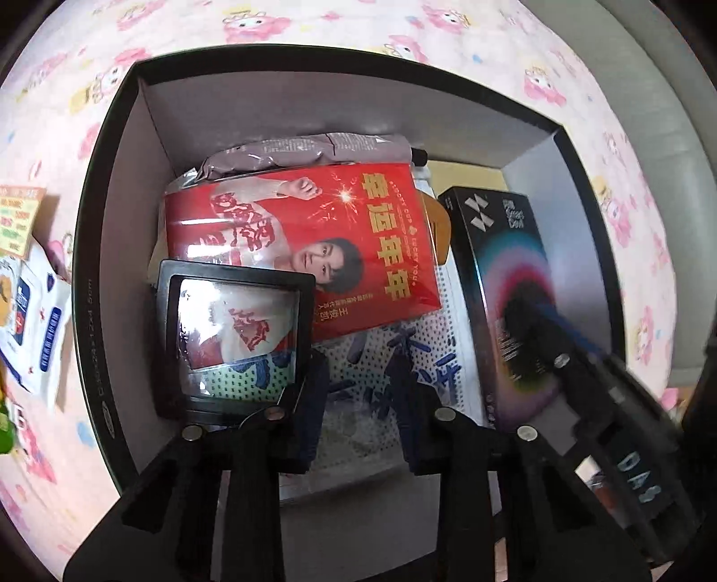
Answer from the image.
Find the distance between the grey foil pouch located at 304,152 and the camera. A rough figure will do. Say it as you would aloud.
Thirteen centimetres.
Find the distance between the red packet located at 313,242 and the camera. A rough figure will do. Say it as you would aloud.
Thirteen centimetres.
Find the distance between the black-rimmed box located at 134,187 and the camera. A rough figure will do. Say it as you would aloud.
Eight centimetres.
